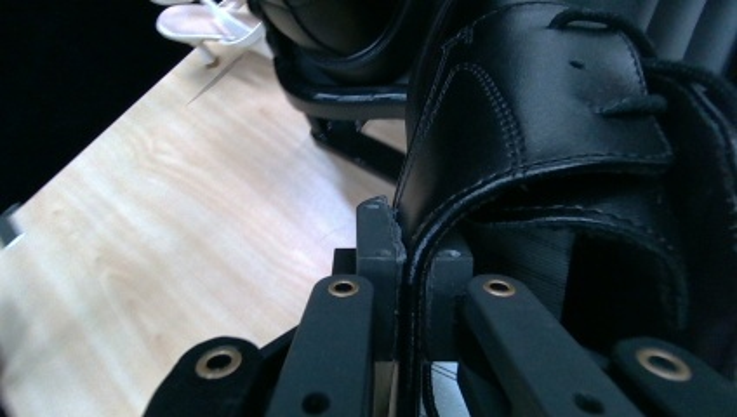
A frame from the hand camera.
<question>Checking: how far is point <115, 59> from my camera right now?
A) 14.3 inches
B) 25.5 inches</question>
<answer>B)</answer>
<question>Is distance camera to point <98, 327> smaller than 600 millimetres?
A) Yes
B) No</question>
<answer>A)</answer>
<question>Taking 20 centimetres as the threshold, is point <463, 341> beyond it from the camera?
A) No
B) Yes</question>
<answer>A)</answer>
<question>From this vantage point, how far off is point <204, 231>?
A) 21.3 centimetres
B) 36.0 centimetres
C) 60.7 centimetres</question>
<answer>B)</answer>
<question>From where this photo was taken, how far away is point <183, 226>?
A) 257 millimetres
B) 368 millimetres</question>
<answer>B)</answer>
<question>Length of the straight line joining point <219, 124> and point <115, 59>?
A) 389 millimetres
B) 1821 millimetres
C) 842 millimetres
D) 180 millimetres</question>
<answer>A)</answer>
